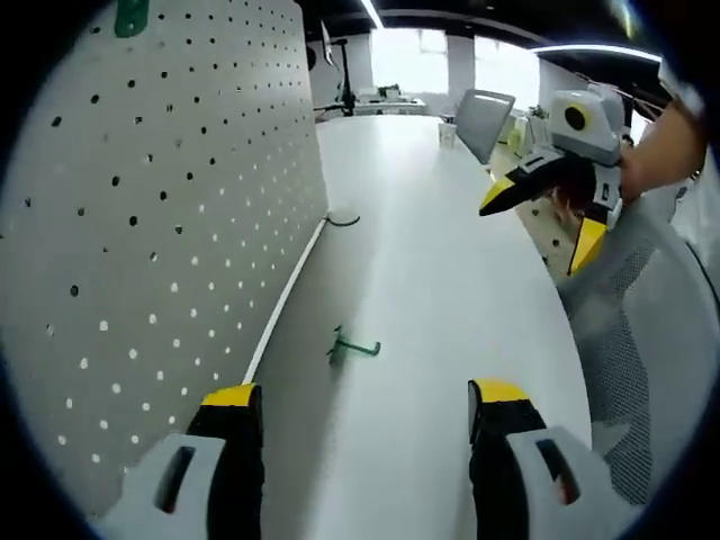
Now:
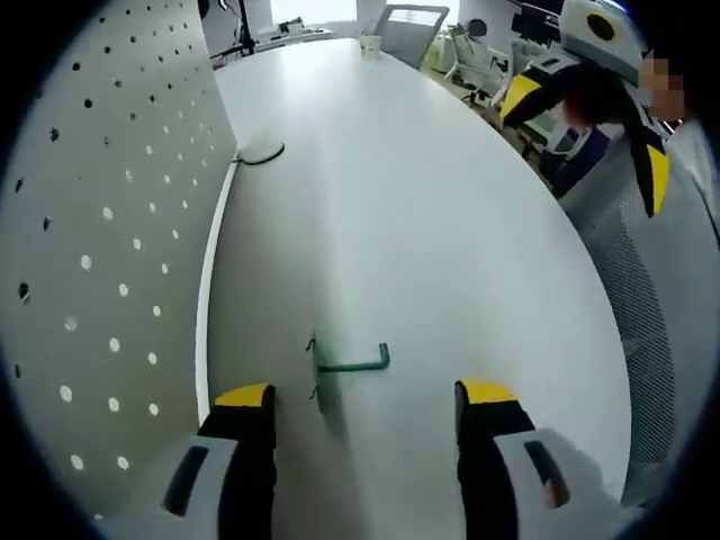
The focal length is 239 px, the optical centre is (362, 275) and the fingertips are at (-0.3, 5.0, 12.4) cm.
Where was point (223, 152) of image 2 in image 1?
[314, 205]
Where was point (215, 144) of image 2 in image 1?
[308, 194]
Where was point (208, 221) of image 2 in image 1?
[293, 262]
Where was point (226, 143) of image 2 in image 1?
[318, 198]
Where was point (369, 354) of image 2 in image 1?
[368, 344]
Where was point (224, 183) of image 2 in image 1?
[313, 235]
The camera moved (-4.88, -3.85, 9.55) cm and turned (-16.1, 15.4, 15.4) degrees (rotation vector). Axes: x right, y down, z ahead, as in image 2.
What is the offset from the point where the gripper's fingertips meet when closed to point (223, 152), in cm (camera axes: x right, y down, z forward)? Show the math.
Same point in image 1: (314, 205)
Lens distortion: too large to triangulate
Depth by eye ≈ 18.7 cm
Right of the camera ≈ -14.1 cm
Down from the camera ≈ -12.4 cm
From the fingertips = (right, down, depth) − fingertips = (-14.1, -12.4, 18.7) − (-0.3, 5.0, 12.4) = (-13.8, -17.4, 6.3) cm
Would the fingertips close on that exact spot? no
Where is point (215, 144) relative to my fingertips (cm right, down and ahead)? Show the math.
Same point in image 1: (308, 194)
Lens distortion: too large to triangulate
Depth by eye ≈ 16.7 cm
Right of the camera ≈ -13.8 cm
Down from the camera ≈ -12.2 cm
From the fingertips = (right, down, depth) − fingertips = (-13.8, -12.2, 16.7) − (-0.3, 5.0, 12.4) = (-13.5, -17.2, 4.3) cm
Would the fingertips close on that exact spot? no
